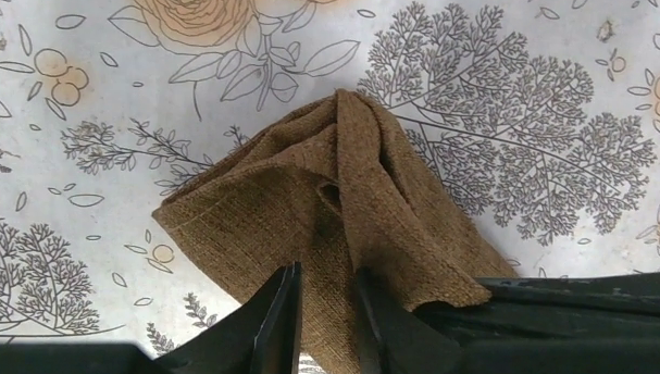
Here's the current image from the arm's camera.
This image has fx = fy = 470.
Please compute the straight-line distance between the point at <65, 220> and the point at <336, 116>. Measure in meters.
Somewhere around 0.101 m.
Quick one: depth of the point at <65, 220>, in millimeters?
Close to 161 mm.
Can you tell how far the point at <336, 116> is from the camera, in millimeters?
Around 147 mm.
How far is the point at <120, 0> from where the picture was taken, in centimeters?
Close to 14.6 cm.
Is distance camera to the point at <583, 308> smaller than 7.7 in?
Yes.
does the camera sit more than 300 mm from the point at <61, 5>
No.
